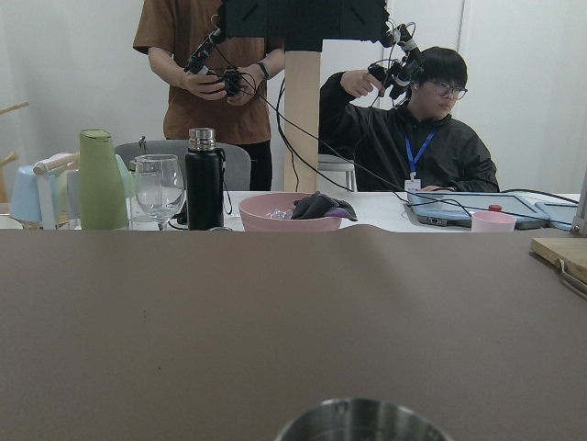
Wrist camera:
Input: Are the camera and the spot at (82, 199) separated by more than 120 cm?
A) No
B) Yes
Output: A
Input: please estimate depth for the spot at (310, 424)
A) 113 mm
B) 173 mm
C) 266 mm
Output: C
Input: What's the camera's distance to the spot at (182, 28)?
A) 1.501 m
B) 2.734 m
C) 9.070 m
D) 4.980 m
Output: A
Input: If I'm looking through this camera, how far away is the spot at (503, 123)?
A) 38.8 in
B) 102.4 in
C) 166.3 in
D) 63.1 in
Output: B
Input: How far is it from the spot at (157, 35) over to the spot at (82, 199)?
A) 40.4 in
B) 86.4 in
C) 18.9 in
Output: A
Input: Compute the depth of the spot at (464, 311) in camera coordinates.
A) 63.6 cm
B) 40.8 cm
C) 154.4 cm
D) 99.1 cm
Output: B
